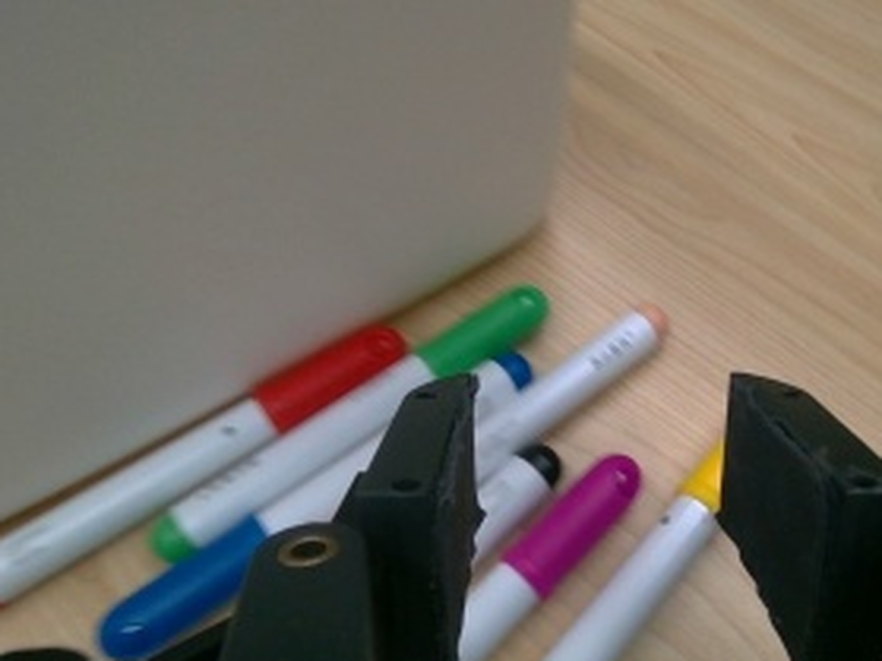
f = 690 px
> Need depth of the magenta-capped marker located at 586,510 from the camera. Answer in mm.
189 mm
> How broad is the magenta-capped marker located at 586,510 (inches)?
0.6 in
